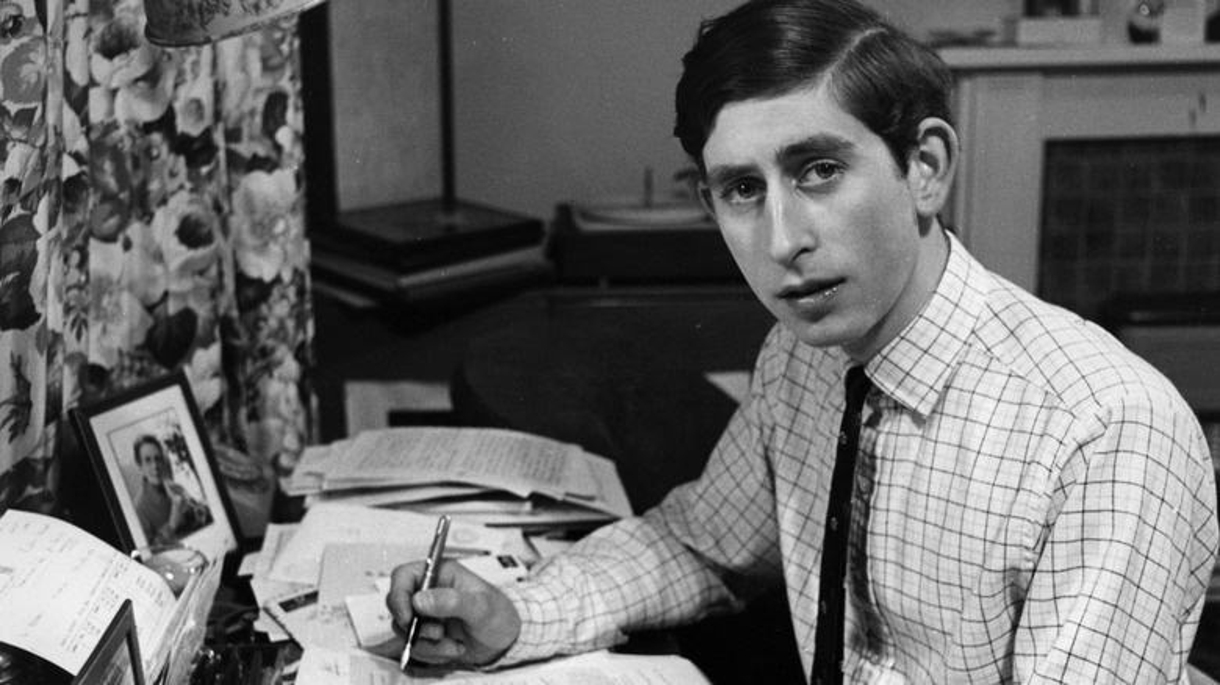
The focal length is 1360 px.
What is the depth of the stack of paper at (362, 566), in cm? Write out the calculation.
Edges: (261, 557), (503, 580)
Physical size ~ 21.8 cm
Size in the image = sqrt((503 - 261)**2 + (580 - 557)**2) = 243 px
Distance = focal length * physical size / size in the image = 1360 * 21.8 / 243 = 122.0 cm
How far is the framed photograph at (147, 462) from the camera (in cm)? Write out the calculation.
Edges: (147, 380), (214, 555)
Physical size ~ 17.5 cm
Size in the image = sqrt((214 - 147)**2 + (555 - 380)**2) = 187 px
Distance = focal length * physical size / size in the image = 1360 * 17.5 / 187 = 127.3 cm
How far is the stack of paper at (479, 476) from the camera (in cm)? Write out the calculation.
Edges: (287, 479), (631, 507)
Physical size ~ 34.7 cm
Size in the image = sqrt((631 - 287)**2 + (507 - 479)**2) = 345 px
Distance = focal length * physical size / size in the image = 1360 * 34.7 / 345 = 136.8 cm
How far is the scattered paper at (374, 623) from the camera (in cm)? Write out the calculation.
Edges: (363, 594), (379, 647)
Physical size ~ 4.5 cm
Size in the image = sqrt((379 - 363)**2 + (647 - 594)**2) = 55 px
Distance = focal length * physical size / size in the image = 1360 * 4.5 / 55 = 111.3 cm
